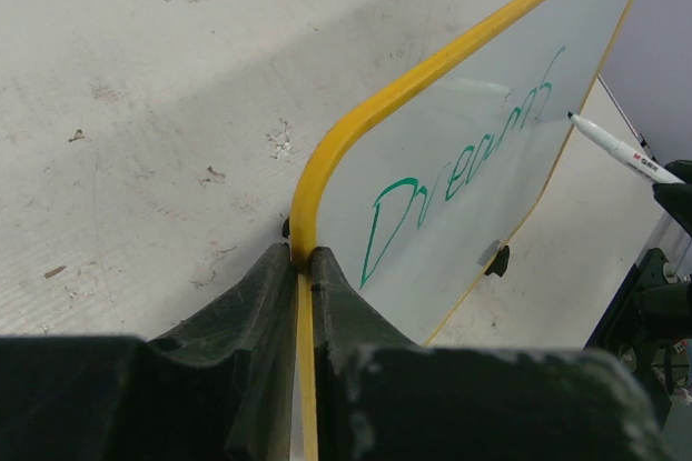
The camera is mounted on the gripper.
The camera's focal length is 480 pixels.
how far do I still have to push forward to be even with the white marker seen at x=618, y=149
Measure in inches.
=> Around 4.5 in.
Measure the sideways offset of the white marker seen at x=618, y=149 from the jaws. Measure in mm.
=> 174 mm right.
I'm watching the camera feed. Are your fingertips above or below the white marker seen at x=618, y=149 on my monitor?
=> Below.
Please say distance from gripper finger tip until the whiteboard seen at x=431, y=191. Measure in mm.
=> Around 77 mm.
